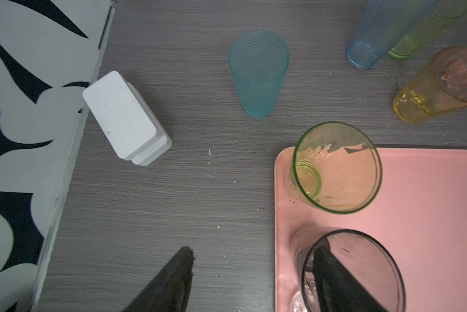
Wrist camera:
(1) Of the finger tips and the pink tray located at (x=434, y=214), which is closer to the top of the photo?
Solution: the pink tray located at (x=434, y=214)
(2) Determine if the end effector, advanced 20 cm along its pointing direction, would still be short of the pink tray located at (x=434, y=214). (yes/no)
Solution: no
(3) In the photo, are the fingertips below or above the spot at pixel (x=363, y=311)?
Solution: above
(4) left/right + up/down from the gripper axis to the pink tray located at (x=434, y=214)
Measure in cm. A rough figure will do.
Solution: 30 cm right, then 12 cm down
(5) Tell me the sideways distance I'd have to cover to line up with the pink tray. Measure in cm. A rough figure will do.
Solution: 30 cm right
